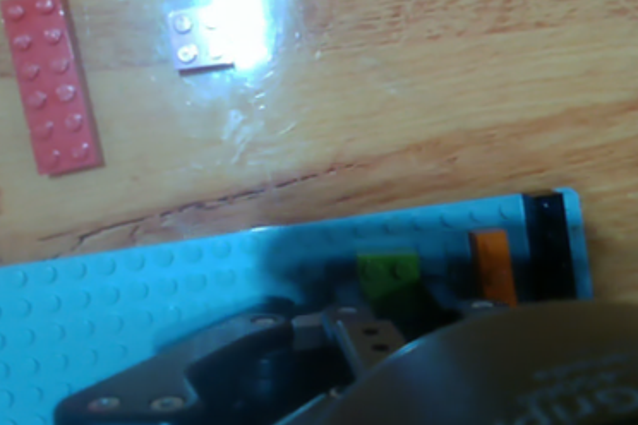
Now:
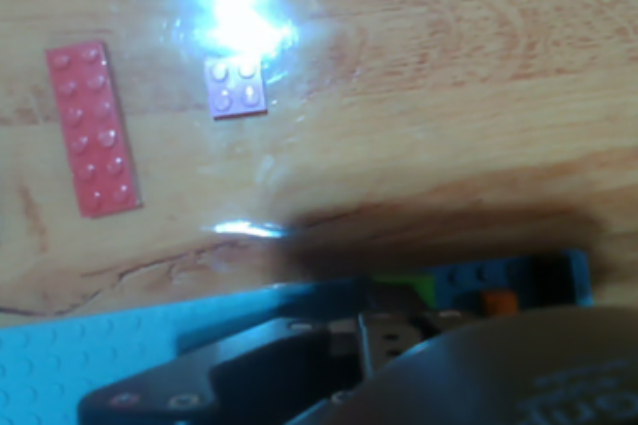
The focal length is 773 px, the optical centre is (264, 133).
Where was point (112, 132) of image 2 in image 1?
[70, 87]
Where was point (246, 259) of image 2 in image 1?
[213, 221]
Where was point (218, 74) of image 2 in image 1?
[182, 27]
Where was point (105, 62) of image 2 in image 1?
[63, 14]
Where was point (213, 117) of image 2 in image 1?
[178, 71]
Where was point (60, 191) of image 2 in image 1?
[17, 150]
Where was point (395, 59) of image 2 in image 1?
[367, 12]
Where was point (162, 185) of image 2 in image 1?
[124, 144]
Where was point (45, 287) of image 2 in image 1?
[1, 251]
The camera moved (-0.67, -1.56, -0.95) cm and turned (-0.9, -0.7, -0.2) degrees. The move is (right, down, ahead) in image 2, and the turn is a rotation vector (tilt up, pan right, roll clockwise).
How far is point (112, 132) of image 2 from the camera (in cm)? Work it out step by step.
Match in image 1: (70, 87)
Lens distortion: small
Without the rotation = (70, 87) rotated by (0.9, 0.7, 0.2) degrees = (80, 74)
Disparity in y = 74 - 132 = -58 px
Pixels from centre = 74 - 133 = -59 px
Depth = (focal length * move down - pixels from centre * move ahead) / disparity = (773 * (-1.56) - (-59) * (-0.95)) / (-58) = (-1205.88 - 56.05) / (-58) = -1261.93 / (-58) = 21.8 cm
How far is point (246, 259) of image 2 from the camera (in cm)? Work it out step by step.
Match in image 1: (213, 221)
Lens distortion: small
Without the rotation = (213, 221) rotated by (0.9, 0.7, 0.2) degrees = (222, 208)
Disparity in y = 208 - 259 = -51 px
Pixels from centre = 208 - 133 = 75 px
Depth = (focal length * move down - pixels from centre * move ahead) / disparity = (773 * (-1.56) - 75 * (-0.95)) / (-51) = (-1205.88 - (-71.25)) / (-51) = -1134.63 / (-51) = 22.2 cm
